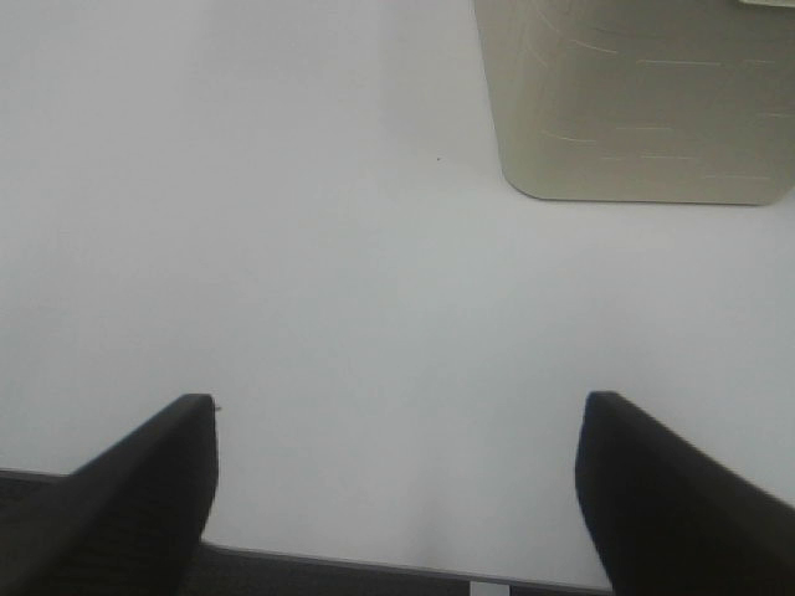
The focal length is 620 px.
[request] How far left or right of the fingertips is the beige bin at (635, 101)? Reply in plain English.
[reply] Relative to the jaws, the side-to-side position of the beige bin at (635, 101) is 0.142 m to the right.
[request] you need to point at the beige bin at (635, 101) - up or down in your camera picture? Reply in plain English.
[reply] In image space, the end effector points at the beige bin at (635, 101) after moving up.
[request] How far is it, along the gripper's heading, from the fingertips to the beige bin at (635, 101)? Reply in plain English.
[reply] To be level with the beige bin at (635, 101), the gripper must still advance 0.268 m.
